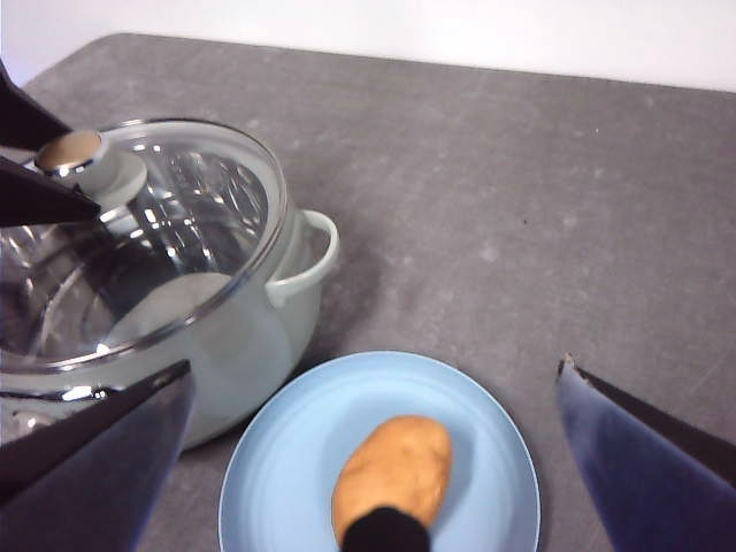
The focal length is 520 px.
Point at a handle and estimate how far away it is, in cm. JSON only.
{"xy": [290, 286], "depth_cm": 32.6}
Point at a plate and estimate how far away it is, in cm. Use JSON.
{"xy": [292, 451], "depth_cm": 37.1}
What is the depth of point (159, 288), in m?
0.453
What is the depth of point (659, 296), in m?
0.431
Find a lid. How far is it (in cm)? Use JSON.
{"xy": [190, 192], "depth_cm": 43.4}
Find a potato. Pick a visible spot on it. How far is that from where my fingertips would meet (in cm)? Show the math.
Where the fingertips would meet: at (376, 374), depth ≈ 13.4 cm
Potato: at (397, 470), depth ≈ 30.0 cm
Forward = object depth - fingertip depth = 30.0 - 13.4 = 16.6 cm
Right of the fingertips ≈ 1.2 cm
Down from the fingertips ≈ 8.8 cm
Straight-line distance = √(forward² + right² + down²) = √(16.6² + 1.2² + 8.8²) = 18.8 cm
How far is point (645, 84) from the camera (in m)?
0.637
